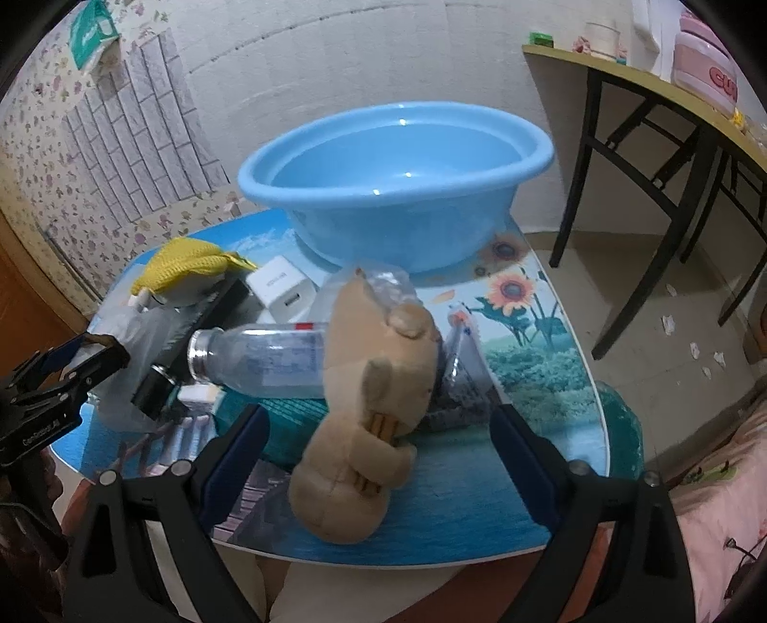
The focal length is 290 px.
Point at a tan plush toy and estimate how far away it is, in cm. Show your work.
Position in the image: (379, 375)
Opposite edges: (326, 401), (417, 423)
Size in the image = sqrt((417 - 326)^2 + (423 - 401)^2) = 94 px
True size: about 3.7 cm
Depth = focal length * true size / size in the image = 290 * 3.7 / 94 = 11.4 cm
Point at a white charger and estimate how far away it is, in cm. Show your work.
Position in the image: (278, 284)
Opposite edges: (262, 304), (302, 272)
Size in the image = sqrt((302 - 262)^2 + (304 - 272)^2) = 51 px
True size: about 3.6 cm
Depth = focal length * true size / size in the image = 290 * 3.6 / 51 = 20.5 cm
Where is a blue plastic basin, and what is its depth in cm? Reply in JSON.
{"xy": [411, 184], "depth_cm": 12.3}
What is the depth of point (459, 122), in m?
0.254
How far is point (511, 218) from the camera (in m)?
0.254
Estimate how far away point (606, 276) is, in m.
0.859
